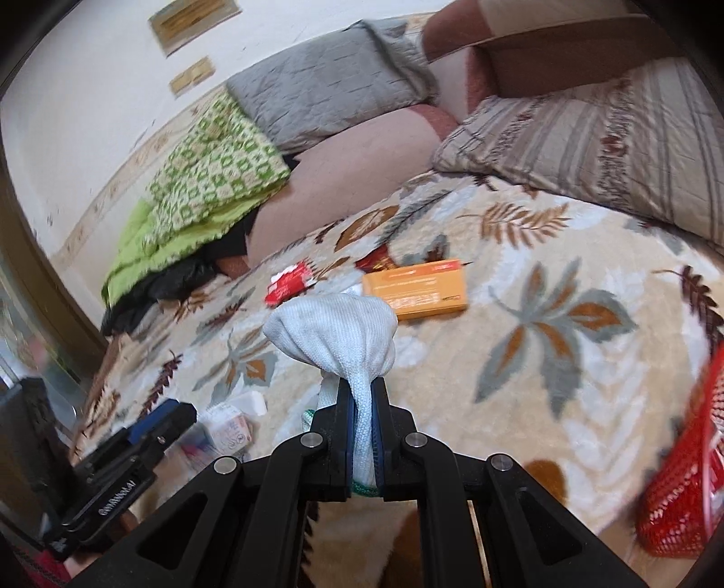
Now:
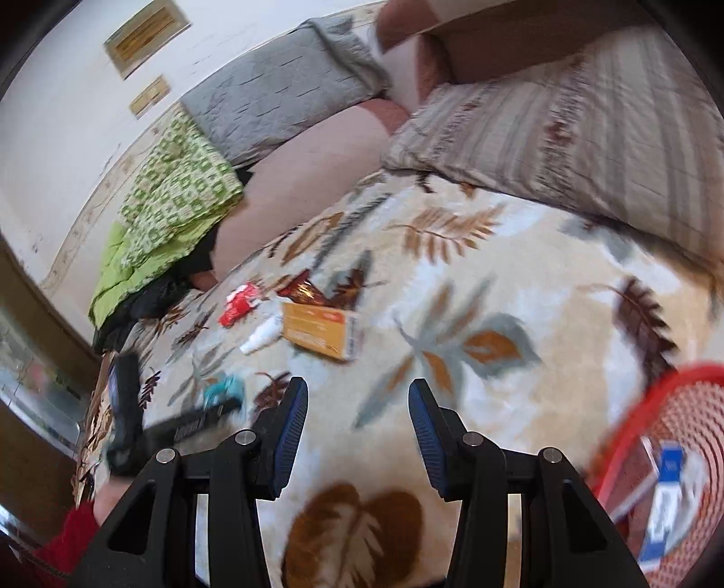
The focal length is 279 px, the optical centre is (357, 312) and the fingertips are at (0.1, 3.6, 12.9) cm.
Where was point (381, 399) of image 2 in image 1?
[501, 369]
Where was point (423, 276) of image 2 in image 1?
[511, 258]
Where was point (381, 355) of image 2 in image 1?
[487, 327]
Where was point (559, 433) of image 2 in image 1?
[663, 387]
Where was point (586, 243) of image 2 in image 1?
[647, 237]
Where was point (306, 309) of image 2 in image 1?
[403, 271]
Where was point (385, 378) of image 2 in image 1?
[499, 349]
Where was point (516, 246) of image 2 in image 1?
[591, 237]
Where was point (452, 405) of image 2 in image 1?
[575, 369]
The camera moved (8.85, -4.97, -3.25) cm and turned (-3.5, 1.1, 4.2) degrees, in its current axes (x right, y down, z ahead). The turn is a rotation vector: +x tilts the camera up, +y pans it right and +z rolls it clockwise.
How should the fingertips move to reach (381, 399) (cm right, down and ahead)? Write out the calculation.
Match in image 1: (501, 369)
Lens distortion: too large to triangulate
Depth: about 22.6 cm
Right of the camera: about 2.1 cm
Down from the camera: about 7.3 cm
Offset = (right, down, depth) - fingertips = (2.1, 7.3, 22.6) - (0.1, 3.6, 12.9) = (2.0, 3.7, 9.7) cm
Would the fingertips close on that exact spot? no
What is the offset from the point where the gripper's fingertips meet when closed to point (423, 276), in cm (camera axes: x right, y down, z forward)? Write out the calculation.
Match in image 1: (511, 258)
Lens distortion: too large to triangulate
Depth: about 30.8 cm
Right of the camera: about 7.5 cm
Down from the camera: about -4.1 cm
Offset = (right, down, depth) - fingertips = (7.5, -4.1, 30.8) - (0.1, 3.6, 12.9) = (7.4, -7.7, 17.9) cm
Would the fingertips close on that exact spot? no
